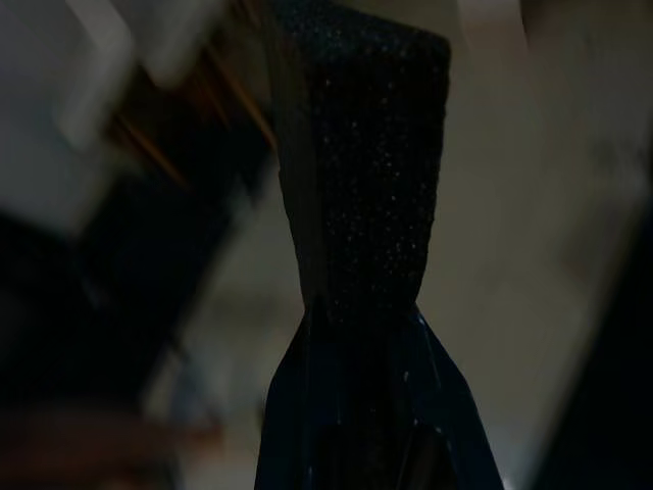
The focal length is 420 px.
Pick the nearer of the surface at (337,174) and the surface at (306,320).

The surface at (337,174) and the surface at (306,320) differ in depth, and the closer of them is the surface at (337,174).

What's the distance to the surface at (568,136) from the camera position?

Looking through the camera, the surface at (568,136) is about 888mm away.

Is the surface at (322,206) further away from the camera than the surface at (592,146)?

No.

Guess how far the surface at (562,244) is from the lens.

The range from the camera to the surface at (562,244) is 819mm.

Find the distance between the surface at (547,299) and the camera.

The distance from the camera to the surface at (547,299) is 799mm.

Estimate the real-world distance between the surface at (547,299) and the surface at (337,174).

The surface at (337,174) lies at a distance from the surface at (547,299) of about 854mm.

